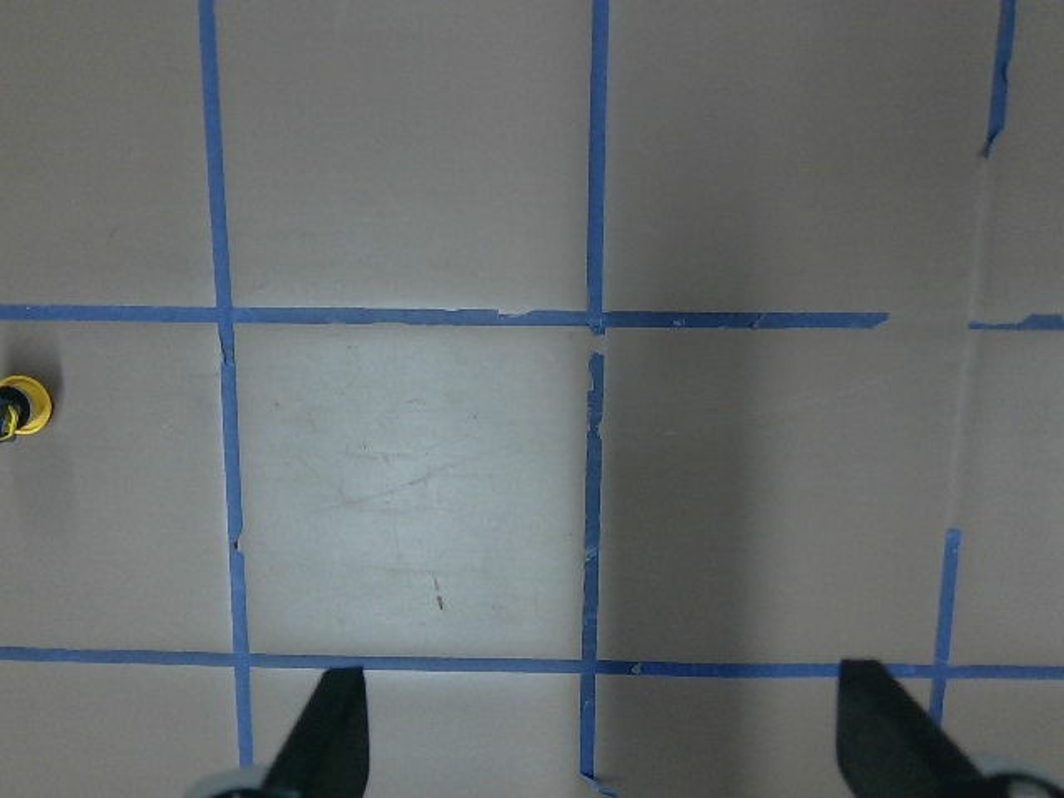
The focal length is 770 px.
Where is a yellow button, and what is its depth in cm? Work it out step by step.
Location: (25, 409)
Edges: (27, 376), (27, 434)
Size in the image = 434 - 376 = 58 px
Actual size ~ 3.8 cm
Depth = focal length * actual size / size in the image = 770 * 3.8 / 58 = 50.4 cm
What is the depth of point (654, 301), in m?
0.494
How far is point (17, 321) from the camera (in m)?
0.504
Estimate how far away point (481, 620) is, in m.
0.531
